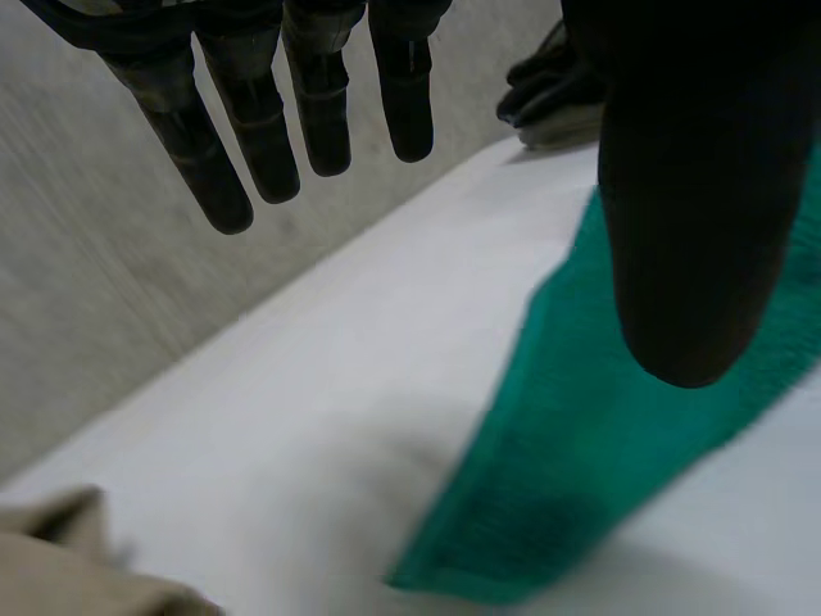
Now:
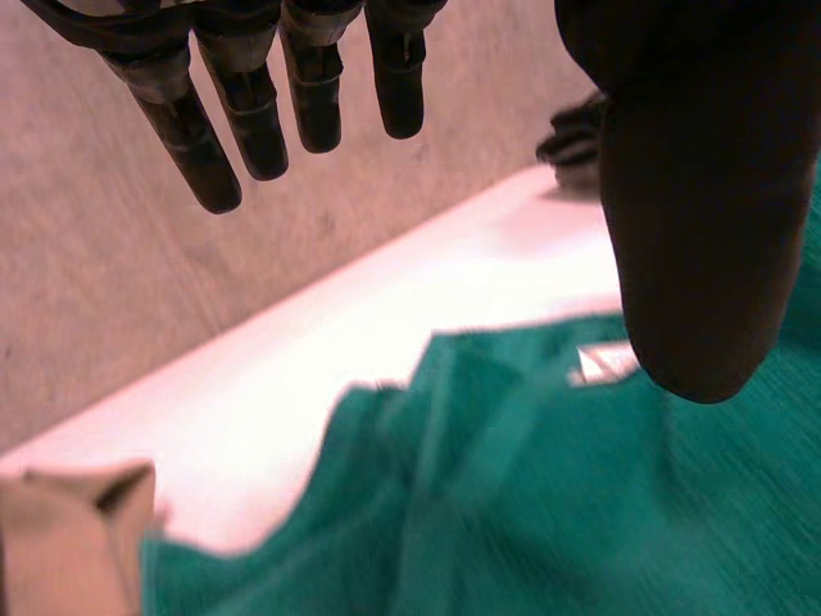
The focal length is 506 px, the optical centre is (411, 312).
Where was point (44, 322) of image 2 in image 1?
out of view
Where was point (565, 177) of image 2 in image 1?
[531, 136]
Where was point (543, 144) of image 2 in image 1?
[503, 103]
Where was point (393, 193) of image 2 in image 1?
[352, 184]
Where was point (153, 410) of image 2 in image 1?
[112, 445]
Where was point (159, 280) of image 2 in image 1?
[105, 304]
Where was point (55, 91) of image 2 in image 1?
out of view
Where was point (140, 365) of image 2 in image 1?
[95, 403]
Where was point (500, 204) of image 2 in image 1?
[467, 179]
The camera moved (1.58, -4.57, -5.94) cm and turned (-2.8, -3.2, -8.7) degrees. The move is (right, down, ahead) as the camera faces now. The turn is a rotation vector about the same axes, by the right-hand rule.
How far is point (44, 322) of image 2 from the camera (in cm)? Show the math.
Same point in image 1: out of view, so can't triangulate
Estimated depth ≈ 57.5 cm
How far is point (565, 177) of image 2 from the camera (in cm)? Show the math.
Same point in image 1: (531, 136)
Lens distortion: small
Without the rotation = (531, 136) rotated by (2.8, 3.2, 8.7) degrees = (592, 128)
Parallax in y = 128 - 177 = -49 px
Pixels from centre = 128 - 312 = -184 px
Depth = (focal length * move down - pixels from centre * move ahead) / parallax = (506 * (-4.57) - (-184) * (-5.94)) / (-49) = (-2312.42 - 1092.96) / (-49) = -3405.38 / (-49) = 69.5 cm
